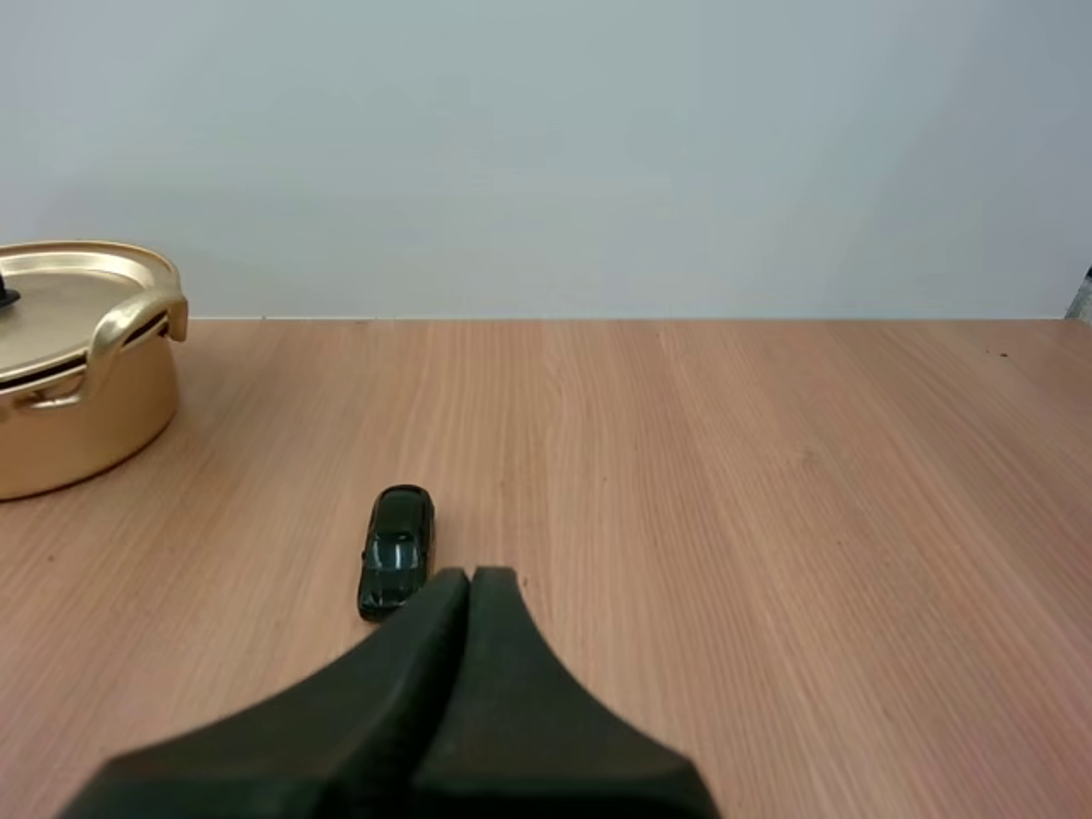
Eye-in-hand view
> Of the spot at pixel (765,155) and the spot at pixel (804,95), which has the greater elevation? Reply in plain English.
It's the spot at pixel (804,95).
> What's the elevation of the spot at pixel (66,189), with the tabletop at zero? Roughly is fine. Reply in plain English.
It's 0.09 m up.
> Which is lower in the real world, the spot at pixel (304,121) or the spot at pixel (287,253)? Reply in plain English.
The spot at pixel (287,253) is lower.
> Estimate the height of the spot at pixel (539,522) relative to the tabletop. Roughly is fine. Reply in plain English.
Its height is 0.00 m.
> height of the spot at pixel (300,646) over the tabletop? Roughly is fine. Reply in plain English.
It's 0.00 m up.
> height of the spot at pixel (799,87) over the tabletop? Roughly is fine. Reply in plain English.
Its height is 0.16 m.
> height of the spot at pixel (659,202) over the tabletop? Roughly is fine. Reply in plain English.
It's 0.09 m up.
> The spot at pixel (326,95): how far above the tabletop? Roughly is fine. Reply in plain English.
It's 0.15 m up.
